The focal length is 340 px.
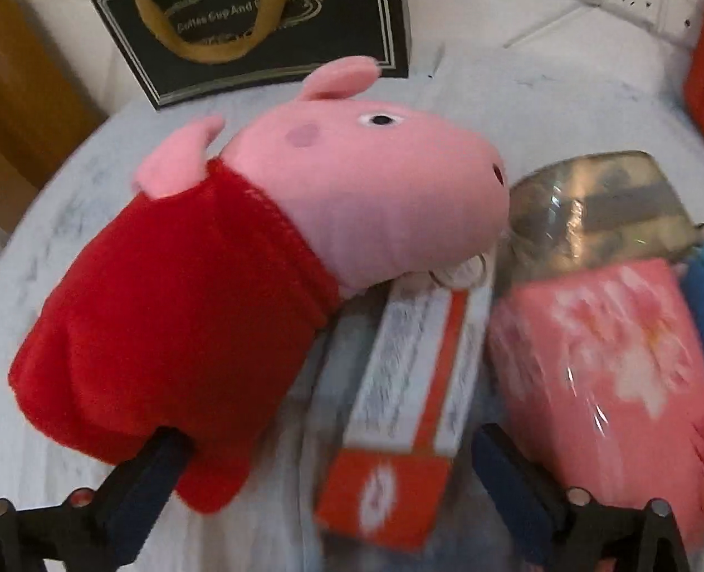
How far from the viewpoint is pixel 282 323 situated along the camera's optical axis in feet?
0.326

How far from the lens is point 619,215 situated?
101mm

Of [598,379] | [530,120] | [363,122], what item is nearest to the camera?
[598,379]

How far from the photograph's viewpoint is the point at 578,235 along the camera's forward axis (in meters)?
0.105

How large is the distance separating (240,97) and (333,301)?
26.8 centimetres

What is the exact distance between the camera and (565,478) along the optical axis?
0.227 ft

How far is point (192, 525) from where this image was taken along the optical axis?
0.340 feet

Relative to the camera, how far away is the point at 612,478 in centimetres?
6.0

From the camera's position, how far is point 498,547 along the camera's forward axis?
0.094 m

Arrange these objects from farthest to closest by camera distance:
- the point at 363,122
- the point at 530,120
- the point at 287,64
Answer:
1. the point at 287,64
2. the point at 530,120
3. the point at 363,122

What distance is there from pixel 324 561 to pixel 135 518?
0.074 metres

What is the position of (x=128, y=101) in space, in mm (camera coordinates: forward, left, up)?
(395, 332, 298)

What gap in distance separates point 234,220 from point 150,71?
328mm

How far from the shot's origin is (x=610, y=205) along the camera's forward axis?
104mm

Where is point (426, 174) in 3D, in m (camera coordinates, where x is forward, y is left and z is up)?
(0.095, -0.022, 0.033)

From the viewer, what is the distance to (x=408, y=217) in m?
0.097

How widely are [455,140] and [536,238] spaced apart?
4.6 cm

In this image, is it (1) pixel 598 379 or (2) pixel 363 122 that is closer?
(1) pixel 598 379

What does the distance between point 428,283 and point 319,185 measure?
54mm

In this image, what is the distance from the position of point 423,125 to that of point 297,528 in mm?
148

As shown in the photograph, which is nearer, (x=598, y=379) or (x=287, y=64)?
(x=598, y=379)

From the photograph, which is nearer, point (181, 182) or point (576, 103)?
point (181, 182)

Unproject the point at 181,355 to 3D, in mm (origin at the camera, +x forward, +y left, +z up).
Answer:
(80, 44, -17)
